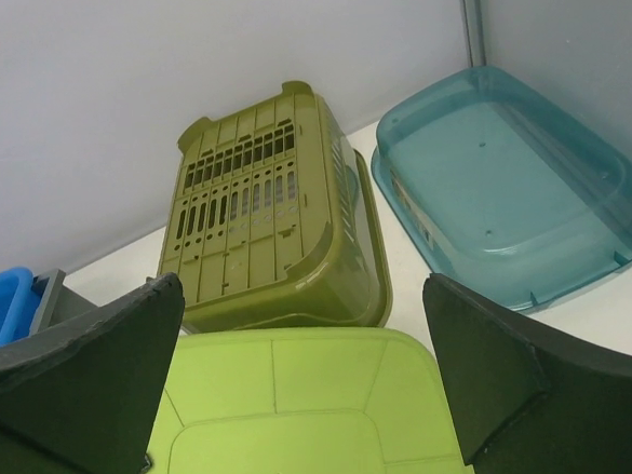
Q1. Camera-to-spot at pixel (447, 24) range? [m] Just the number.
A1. 0.658

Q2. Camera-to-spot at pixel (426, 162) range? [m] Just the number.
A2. 0.565

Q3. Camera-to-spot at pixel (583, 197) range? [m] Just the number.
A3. 0.494

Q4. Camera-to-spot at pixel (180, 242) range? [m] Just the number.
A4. 0.524

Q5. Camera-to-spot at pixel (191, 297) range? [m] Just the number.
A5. 0.465

